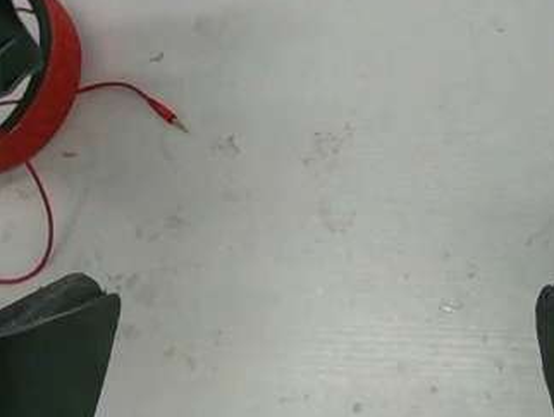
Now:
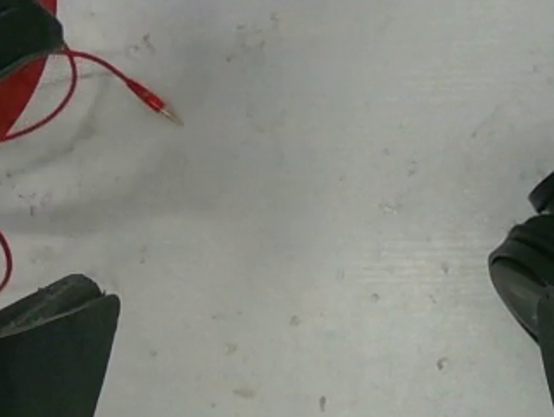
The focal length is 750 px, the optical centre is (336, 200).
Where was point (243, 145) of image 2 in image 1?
[315, 241]
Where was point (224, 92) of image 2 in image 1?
[300, 191]
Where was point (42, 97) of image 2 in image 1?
[133, 187]
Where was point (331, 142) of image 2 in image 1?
[397, 242]
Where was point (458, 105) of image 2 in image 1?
[516, 215]
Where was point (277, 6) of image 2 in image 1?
[352, 116]
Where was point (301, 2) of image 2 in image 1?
[374, 114]
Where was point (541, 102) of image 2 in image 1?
out of view
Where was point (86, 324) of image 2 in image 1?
on the gripper
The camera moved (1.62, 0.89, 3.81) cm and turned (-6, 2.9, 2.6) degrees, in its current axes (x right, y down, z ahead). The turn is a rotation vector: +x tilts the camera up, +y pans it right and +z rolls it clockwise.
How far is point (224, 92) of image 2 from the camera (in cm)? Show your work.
Same point in image 1: (300, 191)
Lens distortion: small
Without the rotation = (300, 191) rotated by (6, -2.9, -2.6) degrees = (259, 114)
Disparity in x = 259 - 224 = 35 px
Pixels from centre = 259 - 336 = -77 px
Depth = (focal length * move right - pixels from centre * move ahead) / disparity = (750 * 1.62 - (-77) * 3.81) / 35 = (1215 - (-293.37)) / 35 = 1508.37 / 35 = 43.1 cm
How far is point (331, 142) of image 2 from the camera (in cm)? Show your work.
Same point in image 1: (397, 242)
Lens distortion: small
Without the rotation = (397, 242) rotated by (6, -2.9, -2.6) degrees = (359, 161)
Disparity in x = 359 - 331 = 28 px
Pixels from centre = 359 - 336 = 23 px
Depth = (focal length * move right - pixels from centre * move ahead) / disparity = (750 * 1.62 - 23 * 3.81) / 28 = (1215 - 87.63) / 28 = 1127.37 / 28 = 40.3 cm
